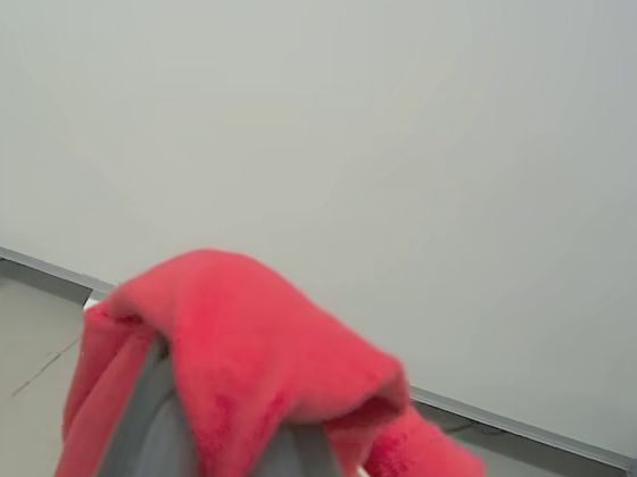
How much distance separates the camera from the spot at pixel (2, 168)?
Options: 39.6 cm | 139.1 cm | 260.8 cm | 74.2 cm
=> 74.2 cm
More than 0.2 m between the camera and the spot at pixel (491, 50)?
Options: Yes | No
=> Yes
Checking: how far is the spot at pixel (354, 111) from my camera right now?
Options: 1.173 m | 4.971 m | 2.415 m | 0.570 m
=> 0.570 m
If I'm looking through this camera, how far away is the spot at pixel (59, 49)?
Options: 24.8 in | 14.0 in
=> 24.8 in
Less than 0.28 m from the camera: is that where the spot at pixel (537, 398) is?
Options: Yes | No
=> No
